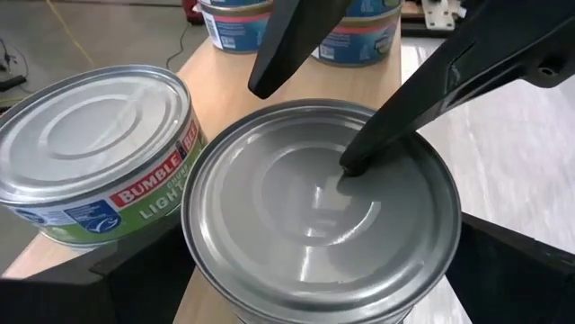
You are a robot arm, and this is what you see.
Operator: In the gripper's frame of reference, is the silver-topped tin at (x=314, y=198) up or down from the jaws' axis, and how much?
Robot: Up 1.1 cm
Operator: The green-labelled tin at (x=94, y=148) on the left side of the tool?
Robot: Yes
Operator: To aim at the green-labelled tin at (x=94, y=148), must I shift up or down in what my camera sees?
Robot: Up
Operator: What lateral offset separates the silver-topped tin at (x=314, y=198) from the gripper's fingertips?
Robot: Left 0.2 cm
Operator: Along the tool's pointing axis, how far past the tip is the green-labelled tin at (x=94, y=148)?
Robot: 1.4 cm
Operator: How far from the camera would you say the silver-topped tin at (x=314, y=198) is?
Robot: 9.8 cm
